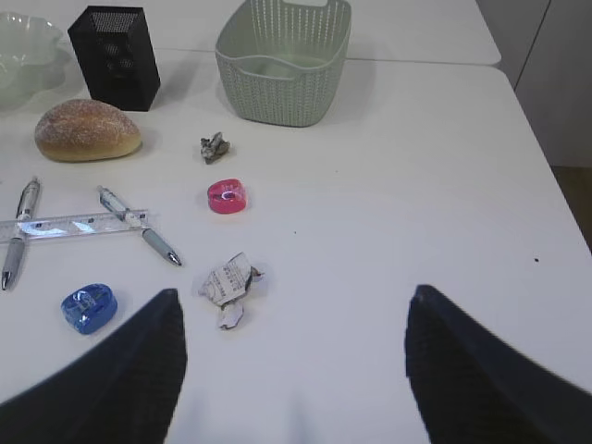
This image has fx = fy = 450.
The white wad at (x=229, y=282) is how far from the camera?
approximately 405 mm
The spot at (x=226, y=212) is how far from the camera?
approximately 484 mm
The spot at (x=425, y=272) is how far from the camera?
approximately 438 mm
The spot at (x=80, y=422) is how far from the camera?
approximately 65 mm
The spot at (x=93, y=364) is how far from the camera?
approximately 82 mm
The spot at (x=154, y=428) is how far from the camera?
approximately 96 mm
